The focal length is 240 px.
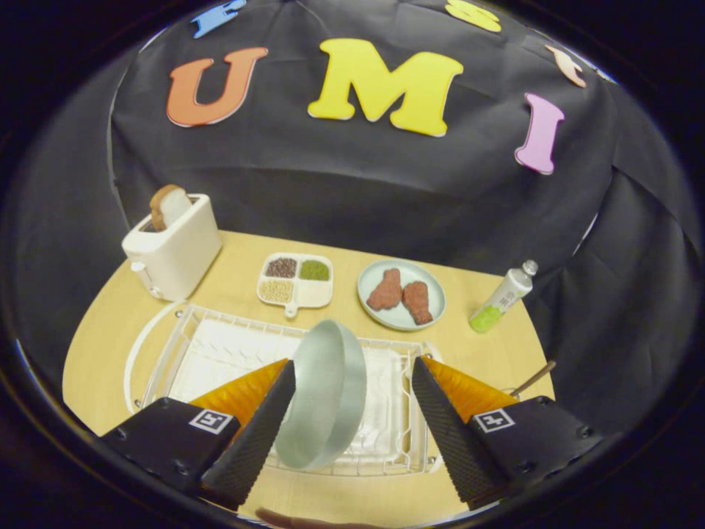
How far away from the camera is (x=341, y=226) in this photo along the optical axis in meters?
0.69

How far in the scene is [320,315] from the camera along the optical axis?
1.452ft

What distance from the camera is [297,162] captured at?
0.55 metres

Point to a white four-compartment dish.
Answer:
(295, 280)

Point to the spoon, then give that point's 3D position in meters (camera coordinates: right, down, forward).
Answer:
(534,378), at (0.268, 0.189, 0.223)

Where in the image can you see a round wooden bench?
[98, 345]

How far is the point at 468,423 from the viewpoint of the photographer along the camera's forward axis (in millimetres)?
64

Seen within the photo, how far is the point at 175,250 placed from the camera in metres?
0.34

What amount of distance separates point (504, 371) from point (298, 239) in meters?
0.70

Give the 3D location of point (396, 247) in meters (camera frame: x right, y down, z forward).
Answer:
(0.138, -0.059, 0.727)

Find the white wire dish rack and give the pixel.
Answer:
(223, 345)

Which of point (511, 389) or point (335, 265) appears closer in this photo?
point (511, 389)

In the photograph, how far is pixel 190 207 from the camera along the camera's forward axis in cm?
39.0

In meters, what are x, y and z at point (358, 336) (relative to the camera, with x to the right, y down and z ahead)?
(0.010, 0.151, 0.418)

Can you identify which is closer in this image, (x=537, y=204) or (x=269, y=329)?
(x=269, y=329)

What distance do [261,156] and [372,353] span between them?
596 mm

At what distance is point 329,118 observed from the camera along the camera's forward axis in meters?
0.47

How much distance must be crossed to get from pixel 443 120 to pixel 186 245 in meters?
0.66

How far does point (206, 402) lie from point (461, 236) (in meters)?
0.76

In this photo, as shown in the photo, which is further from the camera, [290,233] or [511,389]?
[290,233]

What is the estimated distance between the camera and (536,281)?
0.78 metres
